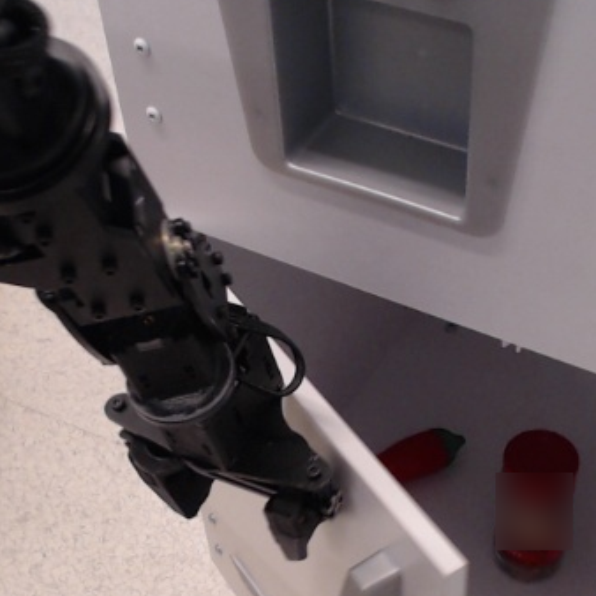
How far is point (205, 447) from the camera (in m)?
0.40
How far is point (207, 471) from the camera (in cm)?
41.5
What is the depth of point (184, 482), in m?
0.46
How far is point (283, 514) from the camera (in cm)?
41.5
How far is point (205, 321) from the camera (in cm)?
34.9
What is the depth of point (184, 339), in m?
0.35
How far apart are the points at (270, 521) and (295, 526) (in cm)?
1.1
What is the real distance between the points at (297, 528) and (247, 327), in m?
0.08
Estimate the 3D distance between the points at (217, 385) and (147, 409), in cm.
2.6
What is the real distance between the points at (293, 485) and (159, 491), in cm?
8.3
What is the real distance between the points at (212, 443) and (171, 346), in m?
0.05
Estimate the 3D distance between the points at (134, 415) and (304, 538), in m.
0.09
